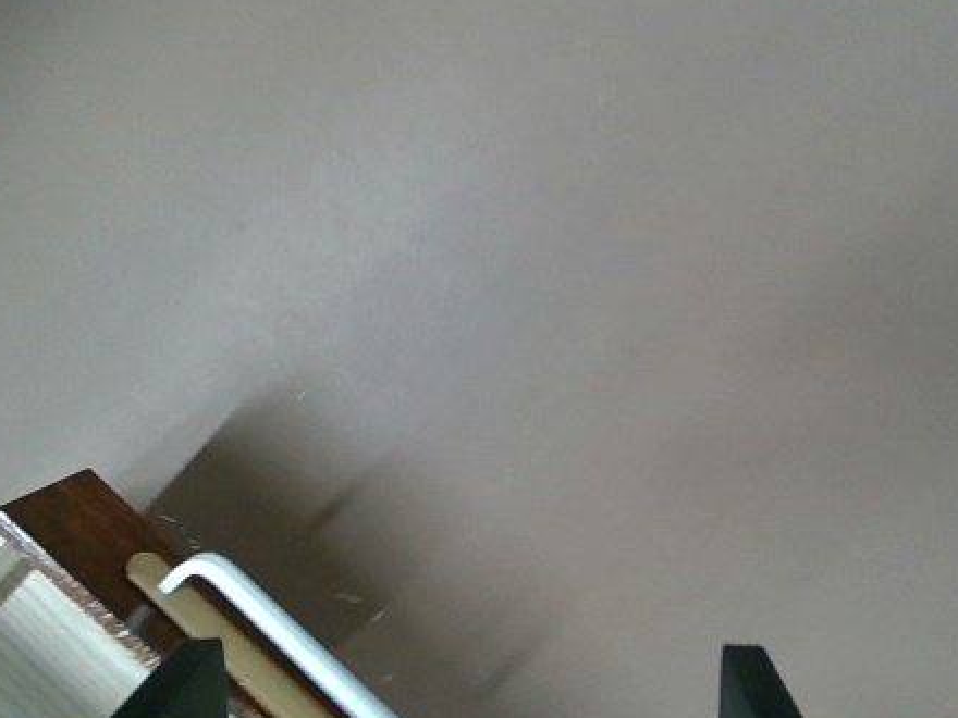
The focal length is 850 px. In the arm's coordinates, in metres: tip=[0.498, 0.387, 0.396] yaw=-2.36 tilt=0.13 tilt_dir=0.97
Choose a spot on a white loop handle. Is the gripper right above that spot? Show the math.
White loop handle: pixel (214, 568)
Going straight down, the gripper lands at: (589, 366)
Offset right in the image: about -0.189 m
Offset up in the image: about -0.087 m
Image right, in the arm's axes = (cos(yaw), sin(yaw)) = (cos(-2.36), sin(-2.36)) = (-0.710, -0.704)
Image up, in the arm's axes = (-sin(yaw), cos(yaw)) = (0.704, -0.710)
Move = offset right * image right + offset up * image up = -0.189 * (-0.710, -0.704) + (-0.087) * (0.704, -0.710) = (0.073, 0.195) m
Target = tip + move = (0.498, 0.387) + (0.073, 0.195) = (0.571, 0.582) m
Length of the move = sqrt(0.073^2 + 0.195^2) = 0.208 m
Lined up (within 0.02 m)? 0.208 >= 0.02, so no
